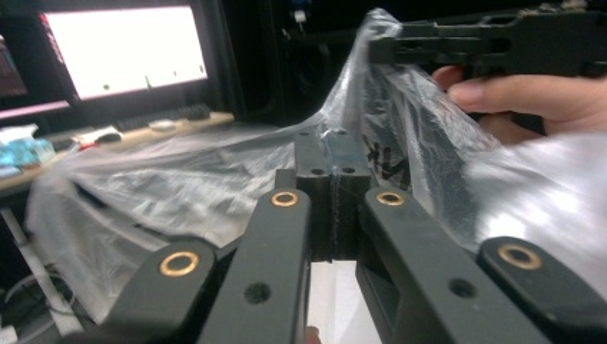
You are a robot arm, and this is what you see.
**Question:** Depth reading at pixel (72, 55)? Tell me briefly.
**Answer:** Estimated at 4.2 ft.

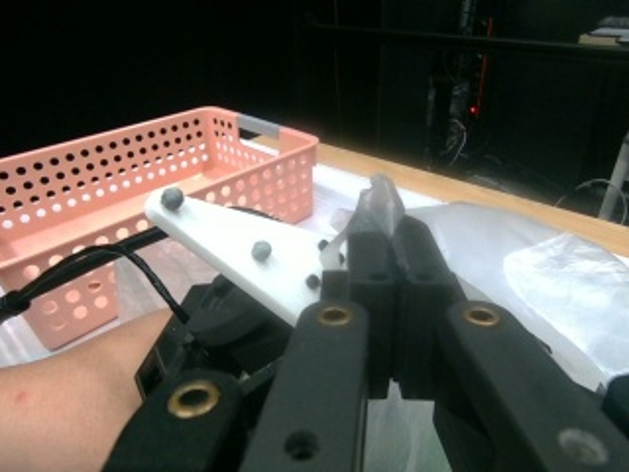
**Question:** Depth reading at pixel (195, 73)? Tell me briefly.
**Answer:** Estimated at 4.2 ft.

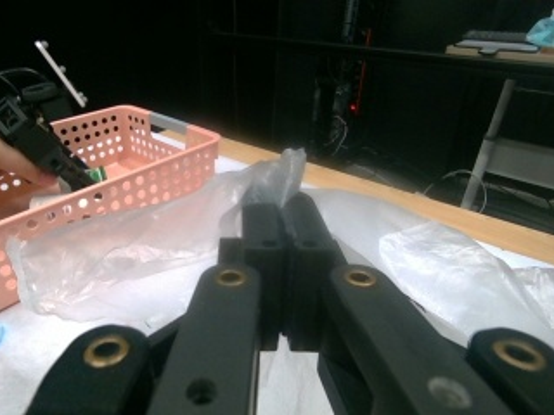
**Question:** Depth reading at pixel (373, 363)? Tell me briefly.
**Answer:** Estimated at 0.2 ft.

